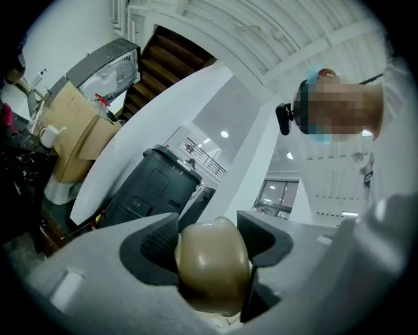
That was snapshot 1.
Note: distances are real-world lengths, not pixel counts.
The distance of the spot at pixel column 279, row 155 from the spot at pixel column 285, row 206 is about 284 centimetres.
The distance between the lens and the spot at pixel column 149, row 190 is 66 centimetres.
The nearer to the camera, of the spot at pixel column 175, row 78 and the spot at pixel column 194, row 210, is the spot at pixel column 194, row 210.
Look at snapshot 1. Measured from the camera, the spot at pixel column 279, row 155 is 488 centimetres away.
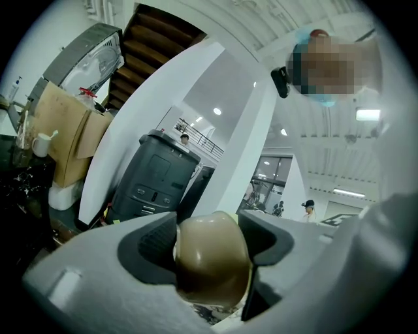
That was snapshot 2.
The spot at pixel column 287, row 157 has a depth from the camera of 501 centimetres.
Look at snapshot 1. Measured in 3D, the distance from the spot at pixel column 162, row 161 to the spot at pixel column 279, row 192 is 648 centimetres.
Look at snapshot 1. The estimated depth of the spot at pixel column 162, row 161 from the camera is 72 centimetres.
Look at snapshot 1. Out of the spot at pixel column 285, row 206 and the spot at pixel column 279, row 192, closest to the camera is the spot at pixel column 285, row 206.
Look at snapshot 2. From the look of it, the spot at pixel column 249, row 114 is 86 centimetres from the camera.
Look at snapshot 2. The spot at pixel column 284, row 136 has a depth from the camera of 467 centimetres.
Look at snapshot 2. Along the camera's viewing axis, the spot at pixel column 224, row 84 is 349 centimetres out.
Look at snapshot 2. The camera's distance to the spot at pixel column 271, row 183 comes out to 523 centimetres.
